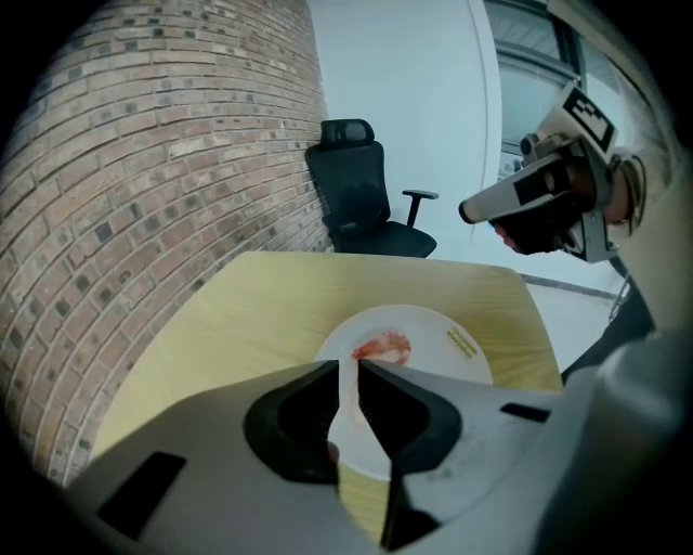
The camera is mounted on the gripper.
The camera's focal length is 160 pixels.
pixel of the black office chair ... (363, 195)
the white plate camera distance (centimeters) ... 10.9
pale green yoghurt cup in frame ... false
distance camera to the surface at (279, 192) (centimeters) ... 68.9
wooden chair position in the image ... not in the image
